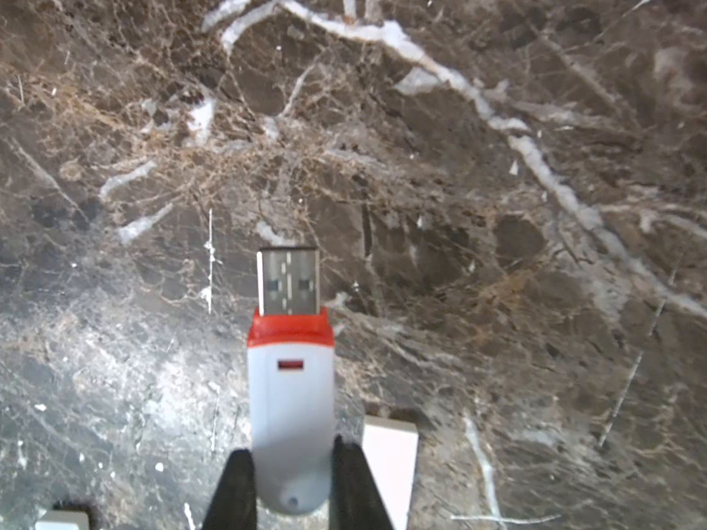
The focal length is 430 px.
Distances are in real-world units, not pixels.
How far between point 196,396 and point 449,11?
152 mm

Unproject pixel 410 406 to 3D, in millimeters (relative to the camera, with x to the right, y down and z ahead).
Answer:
(18, 45, 156)

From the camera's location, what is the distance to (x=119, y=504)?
160 millimetres

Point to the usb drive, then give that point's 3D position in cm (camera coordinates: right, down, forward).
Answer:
(289,382), at (-1.3, 2.1, 8.7)

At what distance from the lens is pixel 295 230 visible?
0.148 m

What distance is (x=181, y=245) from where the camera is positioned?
148 millimetres

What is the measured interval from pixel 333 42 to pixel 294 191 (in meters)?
0.049

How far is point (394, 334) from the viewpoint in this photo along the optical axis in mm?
153

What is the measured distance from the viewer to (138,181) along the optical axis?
0.144 metres

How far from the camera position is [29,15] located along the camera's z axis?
0.136 m

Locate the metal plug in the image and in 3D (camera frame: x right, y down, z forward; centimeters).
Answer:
(288, 280), at (-1.4, 0.3, 8.7)

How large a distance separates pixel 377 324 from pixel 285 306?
0.227 feet

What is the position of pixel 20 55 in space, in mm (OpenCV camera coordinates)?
(-124, -73, 137)

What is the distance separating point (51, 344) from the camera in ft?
0.496

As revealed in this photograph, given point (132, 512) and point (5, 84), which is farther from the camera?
point (132, 512)

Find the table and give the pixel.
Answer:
[613,178]

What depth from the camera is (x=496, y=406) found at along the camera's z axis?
0.514 ft

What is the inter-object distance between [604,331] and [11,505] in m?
0.227
